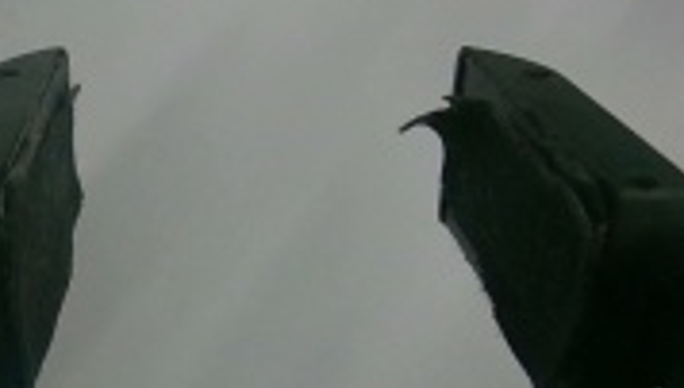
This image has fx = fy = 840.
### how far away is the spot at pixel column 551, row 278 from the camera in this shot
That's 86mm.

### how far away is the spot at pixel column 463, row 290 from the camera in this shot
That's 208mm.

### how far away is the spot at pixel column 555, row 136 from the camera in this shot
That's 89mm.

